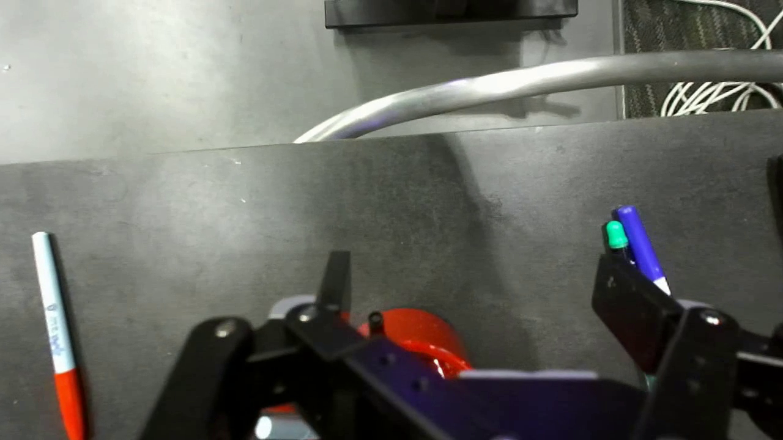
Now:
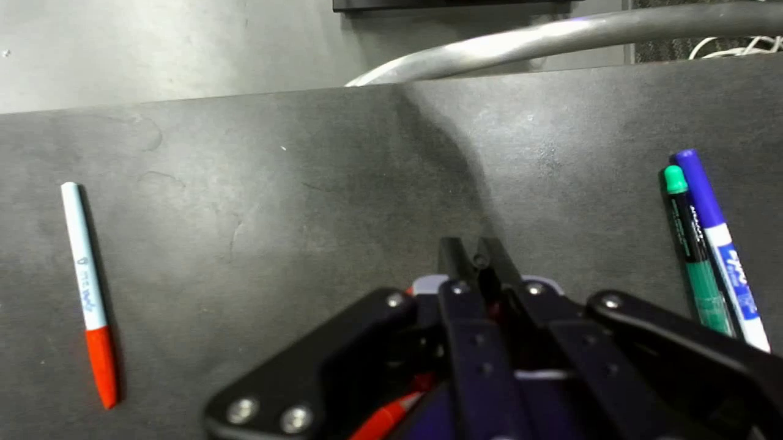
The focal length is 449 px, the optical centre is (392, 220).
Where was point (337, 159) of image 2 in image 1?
[294, 211]
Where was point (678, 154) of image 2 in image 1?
[619, 210]
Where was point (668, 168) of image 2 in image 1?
[609, 224]
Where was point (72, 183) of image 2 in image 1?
[43, 233]
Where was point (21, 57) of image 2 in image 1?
[20, 72]
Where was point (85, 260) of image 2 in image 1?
[55, 306]
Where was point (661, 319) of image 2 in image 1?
on the gripper
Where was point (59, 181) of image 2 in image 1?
[31, 230]
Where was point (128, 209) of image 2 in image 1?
[96, 257]
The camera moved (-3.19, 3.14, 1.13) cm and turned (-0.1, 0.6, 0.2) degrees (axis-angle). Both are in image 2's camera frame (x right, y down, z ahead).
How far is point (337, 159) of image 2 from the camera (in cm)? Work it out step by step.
In image 1: (294, 211)
Lens distortion: small
With the camera's turn undone = (294, 211) rotated by (0.1, -0.6, -0.2) degrees = (289, 211)
Disparity in y = 211 - 159 = 52 px
Pixels from centre = 211 - 220 = -9 px
Depth = (focal length × move down - pixels from centre × move ahead) / disparity = (449 × 3.14 - (-9) × 1.13) / 52 = (1409.86 - (-10.17)) / 52 = 1420.03 / 52 = 27.3 cm
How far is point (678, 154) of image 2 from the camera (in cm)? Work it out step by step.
In image 1: (619, 210)
Lens distortion: small
With the camera's turn undone = (619, 210) rotated by (0.1, -0.6, -0.2) degrees = (613, 208)
Disparity in x = 613 - 678 = -65 px
Pixels from centre = 613 - 392 = 221 px
Depth = (focal length × move right - pixels from centre × move ahead) / disparity = (449 × (-3.19) - 221 × 1.13) / (-65) = (-1432.31 - 249.73) / (-65) = -1682.04 / (-65) = 25.9 cm
